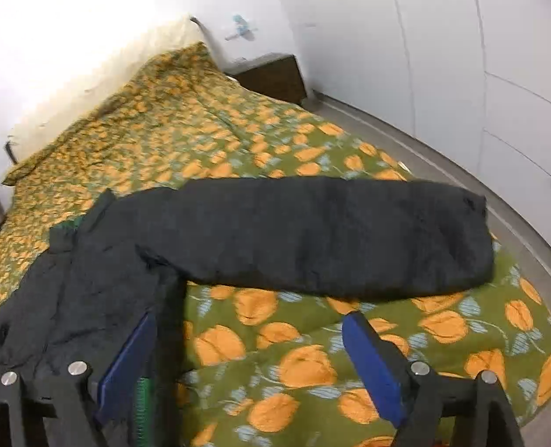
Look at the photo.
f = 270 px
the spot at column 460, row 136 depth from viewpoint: 0.822m
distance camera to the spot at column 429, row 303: 0.205m
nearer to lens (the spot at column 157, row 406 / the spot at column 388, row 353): the spot at column 388, row 353
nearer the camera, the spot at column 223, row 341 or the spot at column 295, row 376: the spot at column 295, row 376
